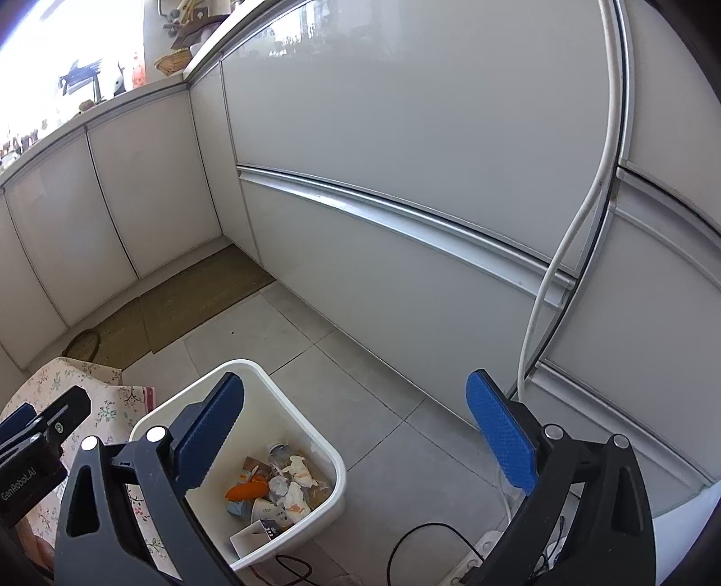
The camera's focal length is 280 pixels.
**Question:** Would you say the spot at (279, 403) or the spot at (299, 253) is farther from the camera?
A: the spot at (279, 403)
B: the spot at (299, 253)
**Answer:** B

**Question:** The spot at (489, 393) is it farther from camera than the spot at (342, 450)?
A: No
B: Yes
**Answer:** A

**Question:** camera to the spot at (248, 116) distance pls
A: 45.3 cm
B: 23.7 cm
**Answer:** A

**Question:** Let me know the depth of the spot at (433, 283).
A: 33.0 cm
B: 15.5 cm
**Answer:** A

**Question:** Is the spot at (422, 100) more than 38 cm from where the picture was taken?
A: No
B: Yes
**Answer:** A

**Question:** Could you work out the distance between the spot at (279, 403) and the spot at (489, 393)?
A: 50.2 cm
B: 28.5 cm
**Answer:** B

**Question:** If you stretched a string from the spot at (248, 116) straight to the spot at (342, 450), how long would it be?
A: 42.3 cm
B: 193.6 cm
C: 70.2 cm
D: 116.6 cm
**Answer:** C

